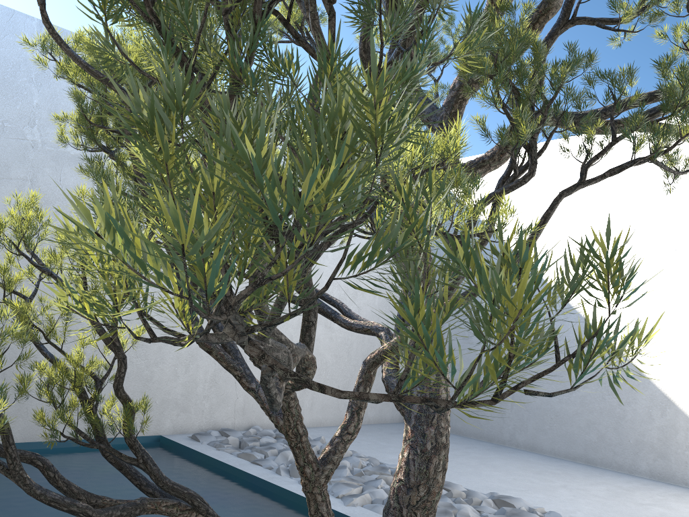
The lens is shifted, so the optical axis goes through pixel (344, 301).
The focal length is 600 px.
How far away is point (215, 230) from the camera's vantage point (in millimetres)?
203

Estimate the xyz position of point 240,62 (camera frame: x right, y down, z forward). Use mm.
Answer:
(-84, -194, 483)

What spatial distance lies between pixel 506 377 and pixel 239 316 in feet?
0.46

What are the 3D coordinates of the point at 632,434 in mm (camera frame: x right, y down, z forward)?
(2201, 1016, 4555)

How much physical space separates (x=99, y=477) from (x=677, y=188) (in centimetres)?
446

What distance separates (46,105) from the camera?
154 inches

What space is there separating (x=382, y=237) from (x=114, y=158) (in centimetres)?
168

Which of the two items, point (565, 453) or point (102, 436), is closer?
point (102, 436)

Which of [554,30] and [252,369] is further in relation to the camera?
[252,369]

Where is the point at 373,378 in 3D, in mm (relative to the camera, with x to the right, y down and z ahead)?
(85, 223, 1723)

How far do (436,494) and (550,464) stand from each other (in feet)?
10.2

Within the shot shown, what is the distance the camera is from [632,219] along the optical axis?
4709 mm

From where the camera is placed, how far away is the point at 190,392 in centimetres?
465

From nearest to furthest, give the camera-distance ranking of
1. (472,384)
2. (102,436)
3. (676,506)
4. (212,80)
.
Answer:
(472,384), (212,80), (102,436), (676,506)

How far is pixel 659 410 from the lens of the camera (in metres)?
4.43

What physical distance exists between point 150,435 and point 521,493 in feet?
8.73

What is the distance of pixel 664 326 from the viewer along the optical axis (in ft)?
14.6

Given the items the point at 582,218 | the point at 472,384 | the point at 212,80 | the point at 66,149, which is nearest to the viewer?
the point at 472,384

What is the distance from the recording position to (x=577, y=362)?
12.6 inches

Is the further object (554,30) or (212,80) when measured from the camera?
(554,30)

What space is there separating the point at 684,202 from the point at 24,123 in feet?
15.3

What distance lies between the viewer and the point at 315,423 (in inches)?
216

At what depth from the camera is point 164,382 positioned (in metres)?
4.50
